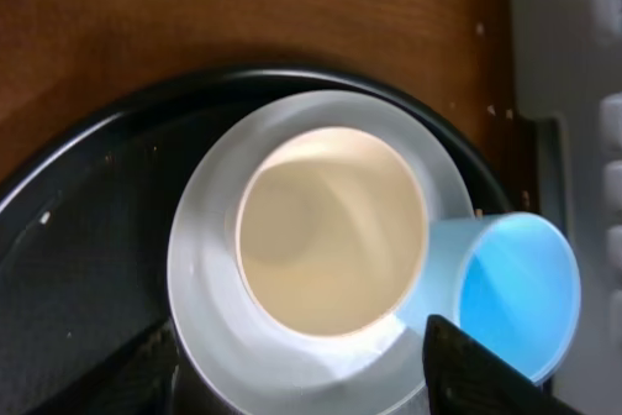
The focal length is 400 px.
<question>Using camera axes x right, y forward, z up, what displacement in m would take the gripper's fingertips to the light blue cup?</question>
<answer>(0.107, 0.122, -0.013)</answer>
